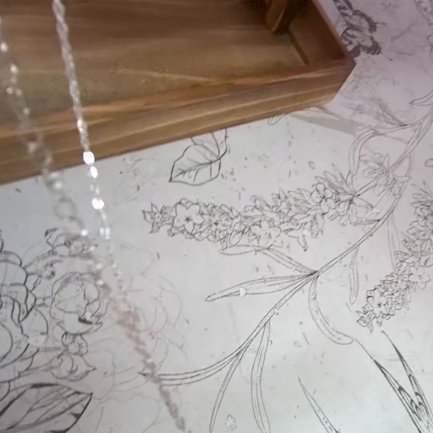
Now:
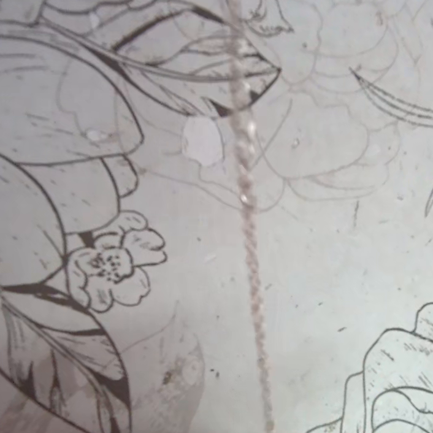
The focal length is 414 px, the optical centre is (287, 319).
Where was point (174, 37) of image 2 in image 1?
[22, 406]
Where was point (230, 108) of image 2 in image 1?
[64, 429]
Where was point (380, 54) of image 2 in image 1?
[156, 354]
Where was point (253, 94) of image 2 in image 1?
[76, 415]
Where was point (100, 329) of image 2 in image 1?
out of view
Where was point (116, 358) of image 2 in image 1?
out of view
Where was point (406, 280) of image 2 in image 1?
out of view
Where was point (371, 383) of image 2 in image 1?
out of view
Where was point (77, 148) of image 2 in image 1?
out of view
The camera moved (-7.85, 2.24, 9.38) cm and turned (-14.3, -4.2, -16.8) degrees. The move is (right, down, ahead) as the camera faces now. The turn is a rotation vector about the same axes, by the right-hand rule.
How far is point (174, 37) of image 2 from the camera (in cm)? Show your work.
In image 1: (22, 406)
Lens distortion: small, but non-square pixels can throw off triangulation
Depth by eye ≈ 10.6 cm
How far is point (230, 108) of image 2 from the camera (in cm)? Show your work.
In image 1: (64, 429)
Lens distortion: small, but non-square pixels can throw off triangulation
Depth by eye ≈ 11.3 cm
